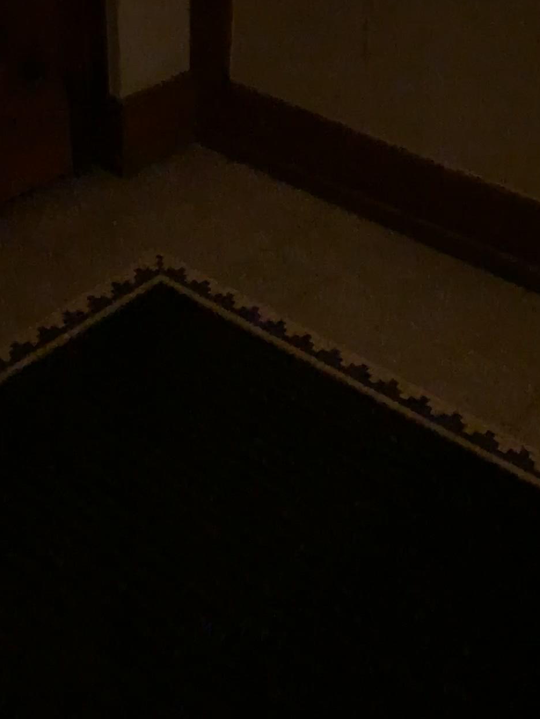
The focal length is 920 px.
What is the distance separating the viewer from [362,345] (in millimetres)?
2152

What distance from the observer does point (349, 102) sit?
2.48 meters

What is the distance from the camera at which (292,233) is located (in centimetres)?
248

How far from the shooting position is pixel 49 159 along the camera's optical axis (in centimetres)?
251

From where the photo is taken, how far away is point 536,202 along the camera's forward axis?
2.28m

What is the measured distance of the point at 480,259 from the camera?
2.43 meters

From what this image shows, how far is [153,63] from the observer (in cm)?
258

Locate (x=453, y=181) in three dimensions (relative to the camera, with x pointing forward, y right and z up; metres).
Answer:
(2.40, 0.48, 0.46)

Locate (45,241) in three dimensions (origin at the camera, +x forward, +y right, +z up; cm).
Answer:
(236, -58, 31)

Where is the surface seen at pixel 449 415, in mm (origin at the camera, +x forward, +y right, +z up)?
(1989, 386, -121)

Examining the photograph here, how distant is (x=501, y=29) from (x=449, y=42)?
139 millimetres

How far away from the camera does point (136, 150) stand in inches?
105

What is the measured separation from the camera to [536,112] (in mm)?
2174
